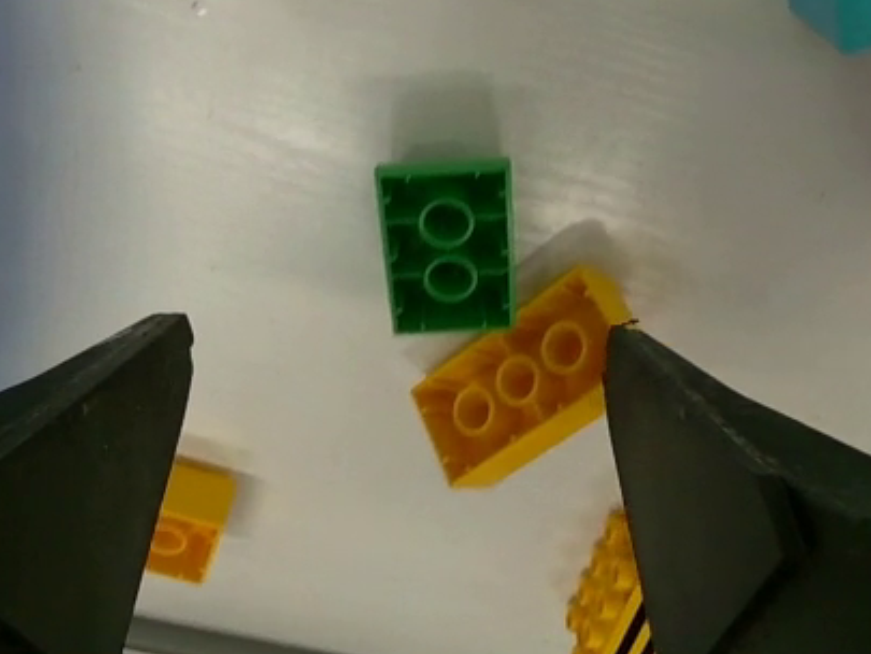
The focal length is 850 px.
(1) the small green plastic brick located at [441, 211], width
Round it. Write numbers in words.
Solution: three centimetres
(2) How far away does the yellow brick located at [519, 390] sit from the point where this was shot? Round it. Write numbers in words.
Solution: twenty-three centimetres
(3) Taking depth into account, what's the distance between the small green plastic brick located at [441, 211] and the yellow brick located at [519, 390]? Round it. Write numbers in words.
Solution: six centimetres
